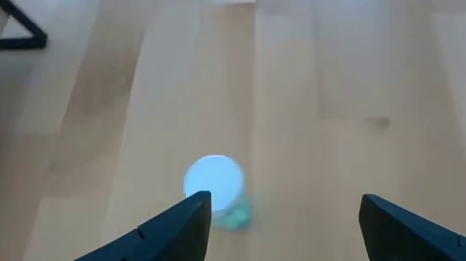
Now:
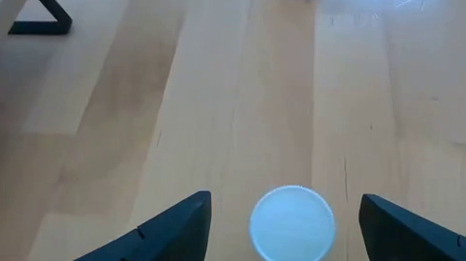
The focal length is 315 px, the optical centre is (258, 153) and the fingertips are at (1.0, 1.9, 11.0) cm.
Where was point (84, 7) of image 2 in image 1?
[58, 20]
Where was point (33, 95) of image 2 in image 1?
[21, 102]
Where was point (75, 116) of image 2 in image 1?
[57, 118]
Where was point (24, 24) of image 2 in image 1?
[7, 41]
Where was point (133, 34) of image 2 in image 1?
[102, 44]
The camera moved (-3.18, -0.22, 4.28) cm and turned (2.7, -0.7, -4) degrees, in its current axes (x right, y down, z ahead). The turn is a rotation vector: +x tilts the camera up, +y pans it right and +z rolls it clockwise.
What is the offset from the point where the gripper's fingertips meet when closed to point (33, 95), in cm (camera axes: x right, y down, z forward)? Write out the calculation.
In image 1: (21, 102)
Lens distortion: small
Without the rotation = (21, 102) rotated by (-2.7, 0.7, 4) degrees = (32, 102)
Shift in y = 102 - 95 = 7 px, too small to triangulate
Estimated depth ~ 20.4 cm
Right of the camera ~ -14.8 cm
Down from the camera ~ -3.9 cm
Offset = (right, down, depth) - fingertips = (-14.8, -3.9, 20.4) - (1.0, 1.9, 11.0) = (-15.8, -5.8, 9.4) cm
Between the fingers? no
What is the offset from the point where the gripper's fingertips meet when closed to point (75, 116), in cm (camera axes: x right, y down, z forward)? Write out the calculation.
In image 1: (57, 118)
Lens distortion: small
Without the rotation = (57, 118) rotated by (-2.7, 0.7, 4) degrees = (66, 120)
Shift in x = 66 - 75 = -9 px, too small to triangulate
Estimated depth ~ 19.4 cm
Right of the camera = (x - centre x) * depth / focal length = (75 - 258) * 19.4 / 315 = -11.3 cm
Down from the camera = (y - centre y) * depth / focal length = (116 - 153) * 19.4 / 315 = -2.3 cm
Offset = (right, down, depth) - fingertips = (-11.3, -2.3, 19.4) - (1.0, 1.9, 11.0) = (-12.3, -4.2, 8.4) cm
Between the fingers? no
